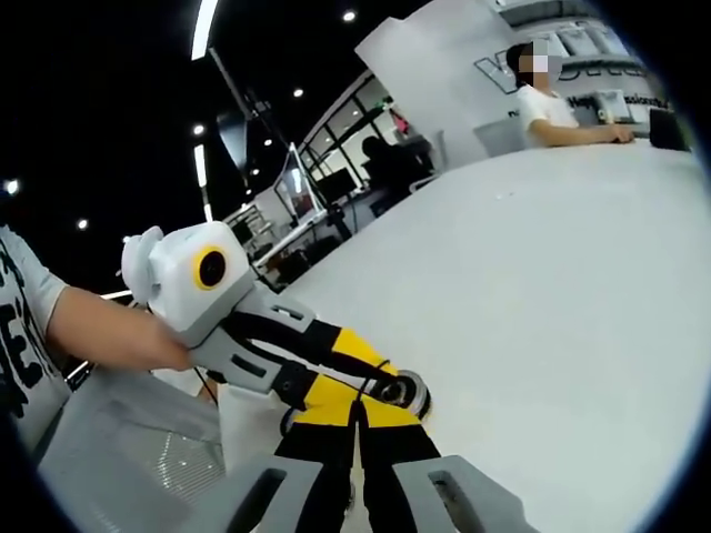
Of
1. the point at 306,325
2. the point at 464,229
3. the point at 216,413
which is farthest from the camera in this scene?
the point at 464,229

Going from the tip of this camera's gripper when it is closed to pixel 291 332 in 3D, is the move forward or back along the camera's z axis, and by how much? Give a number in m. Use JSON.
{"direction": "forward", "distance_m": 0.031}

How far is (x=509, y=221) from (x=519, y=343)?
0.226 m

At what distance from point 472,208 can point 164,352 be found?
19.69 inches

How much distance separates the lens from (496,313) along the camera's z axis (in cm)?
17.0

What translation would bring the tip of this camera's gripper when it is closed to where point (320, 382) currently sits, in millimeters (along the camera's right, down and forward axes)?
(-26, -3, 1)

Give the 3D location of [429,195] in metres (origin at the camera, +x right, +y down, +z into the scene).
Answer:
(0.224, -0.271, 0.681)

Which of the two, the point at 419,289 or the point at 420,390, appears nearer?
the point at 420,390

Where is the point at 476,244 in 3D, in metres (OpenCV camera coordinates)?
(0.156, -0.049, 0.282)

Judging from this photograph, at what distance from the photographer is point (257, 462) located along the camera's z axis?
0.156 ft

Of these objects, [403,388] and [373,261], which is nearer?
[403,388]

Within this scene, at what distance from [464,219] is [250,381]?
0.395 metres

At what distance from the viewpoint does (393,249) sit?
0.427 meters

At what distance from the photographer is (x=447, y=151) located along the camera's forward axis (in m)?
1.910

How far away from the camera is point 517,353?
12.9 cm

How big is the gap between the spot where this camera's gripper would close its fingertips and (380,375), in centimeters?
2.5

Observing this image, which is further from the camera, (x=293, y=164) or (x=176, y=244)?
(x=293, y=164)

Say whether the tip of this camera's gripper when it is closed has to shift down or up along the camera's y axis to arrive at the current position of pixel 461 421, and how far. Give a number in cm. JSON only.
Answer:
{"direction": "down", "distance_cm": 2.2}

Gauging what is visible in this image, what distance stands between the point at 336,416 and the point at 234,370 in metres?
0.078

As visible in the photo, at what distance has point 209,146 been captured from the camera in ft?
7.217

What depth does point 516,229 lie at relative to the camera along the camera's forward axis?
0.256m

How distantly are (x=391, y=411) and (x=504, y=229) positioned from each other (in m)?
0.292

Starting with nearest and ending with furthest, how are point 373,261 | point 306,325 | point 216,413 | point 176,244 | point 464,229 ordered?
point 176,244, point 306,325, point 216,413, point 464,229, point 373,261

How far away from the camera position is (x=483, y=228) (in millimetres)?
309

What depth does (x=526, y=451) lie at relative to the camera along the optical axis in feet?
0.242

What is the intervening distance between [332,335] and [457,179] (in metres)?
0.784

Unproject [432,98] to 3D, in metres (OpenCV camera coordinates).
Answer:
(0.700, -1.728, 1.629)
